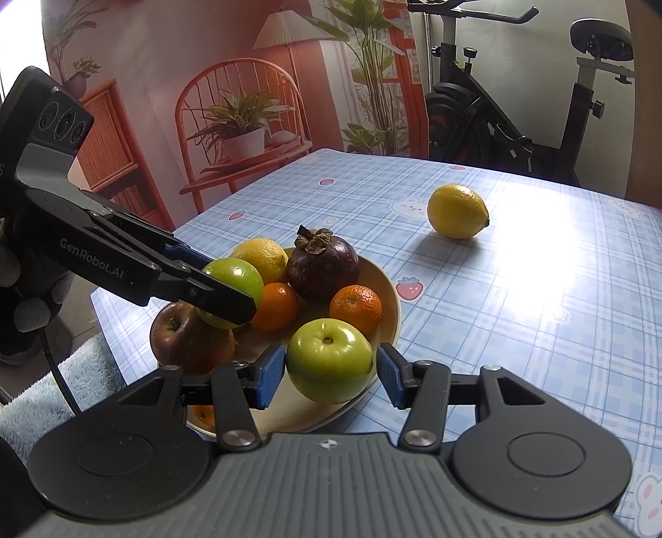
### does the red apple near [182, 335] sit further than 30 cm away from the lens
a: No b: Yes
a

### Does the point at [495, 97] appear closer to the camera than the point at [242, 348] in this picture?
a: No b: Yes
a

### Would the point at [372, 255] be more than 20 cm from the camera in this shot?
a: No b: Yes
b

